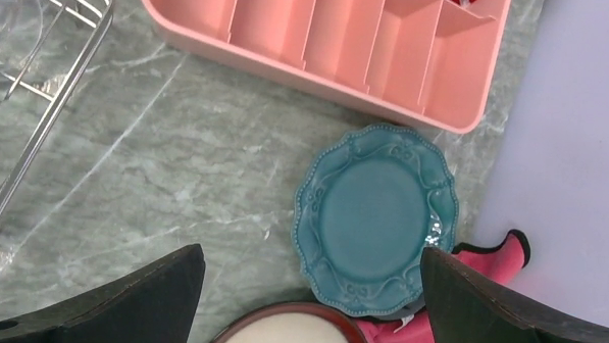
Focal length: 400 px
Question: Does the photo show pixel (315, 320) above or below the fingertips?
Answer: below

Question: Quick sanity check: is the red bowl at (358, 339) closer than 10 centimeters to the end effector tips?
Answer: no

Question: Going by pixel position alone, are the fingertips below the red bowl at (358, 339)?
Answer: no

